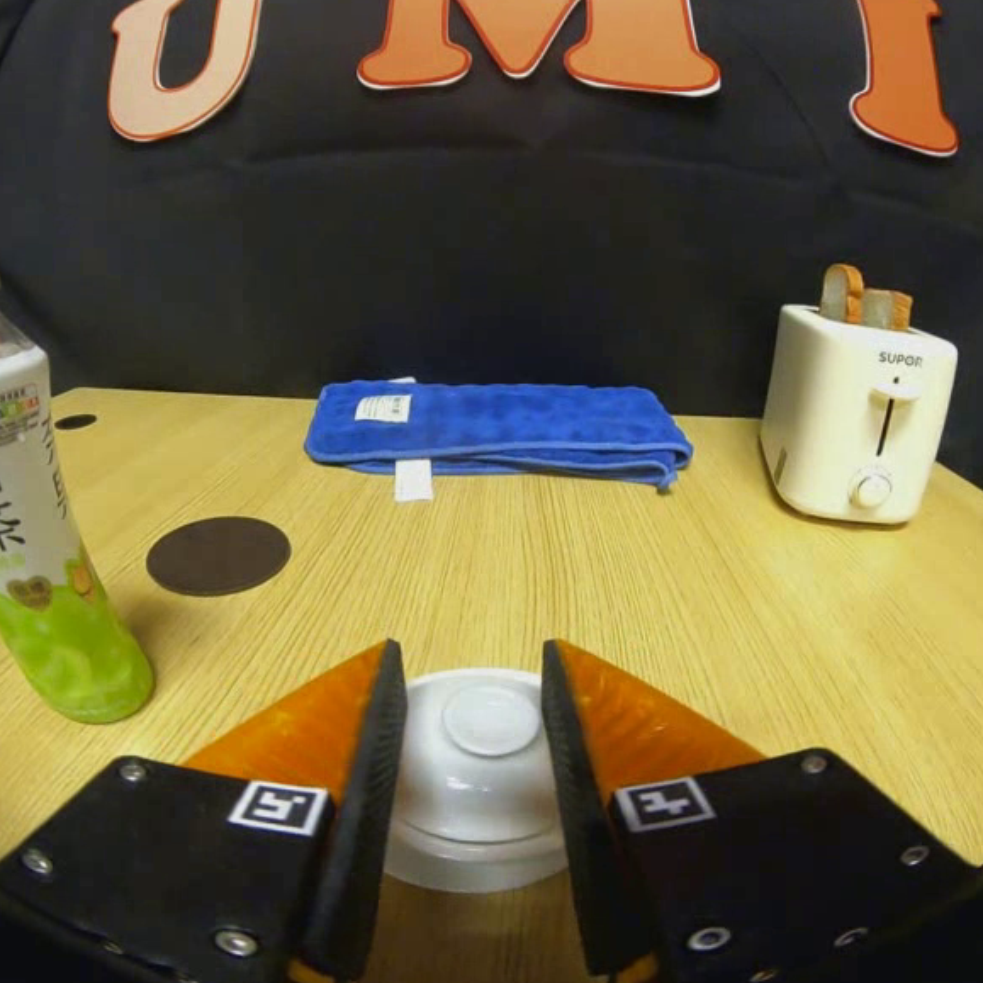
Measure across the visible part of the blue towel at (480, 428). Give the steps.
Actual span ≈ 39.6 cm
Edges: (311, 418), (687, 441)
Span in pixels = √((687 − 311)² + (441 − 418)²) = 377 px
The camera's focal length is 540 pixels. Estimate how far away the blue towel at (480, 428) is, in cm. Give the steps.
Depth = focal length × actual span ÷ span in pixels = 540 × 39.6 ÷ 377 = 56.7 cm
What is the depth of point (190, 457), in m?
0.508
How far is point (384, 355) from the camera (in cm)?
66.7
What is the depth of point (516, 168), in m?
0.540
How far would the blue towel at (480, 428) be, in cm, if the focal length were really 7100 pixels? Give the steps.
Depth = focal length × actual span ÷ span in pixels = 7100 × 39.6 ÷ 377 = 745.8 cm
